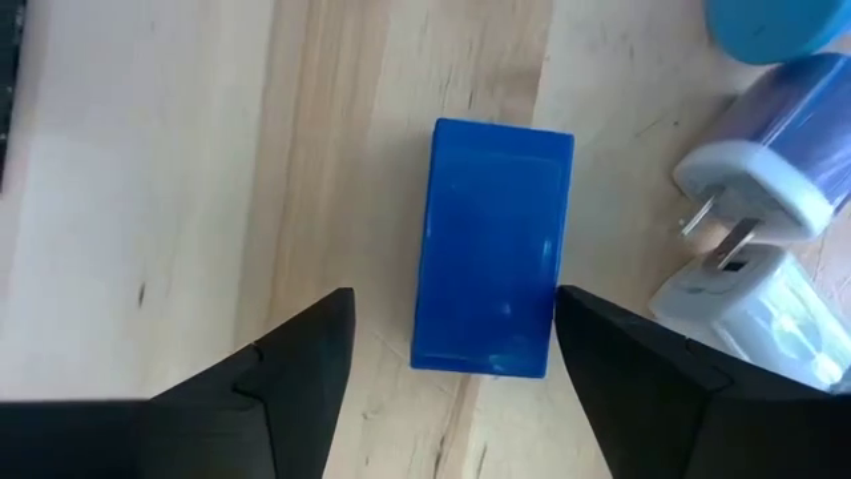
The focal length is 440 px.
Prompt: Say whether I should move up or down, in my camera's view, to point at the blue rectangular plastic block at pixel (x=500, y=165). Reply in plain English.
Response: Up, as the camera sees it.

